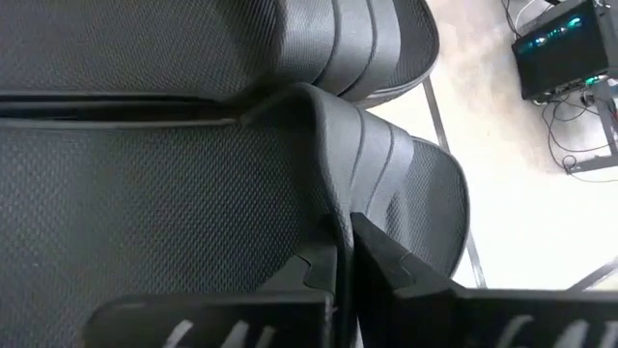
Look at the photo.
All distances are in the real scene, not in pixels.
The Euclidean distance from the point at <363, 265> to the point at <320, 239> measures 1.3 cm.
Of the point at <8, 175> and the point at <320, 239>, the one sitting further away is the point at <8, 175>.
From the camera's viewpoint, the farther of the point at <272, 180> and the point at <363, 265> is the point at <272, 180>.
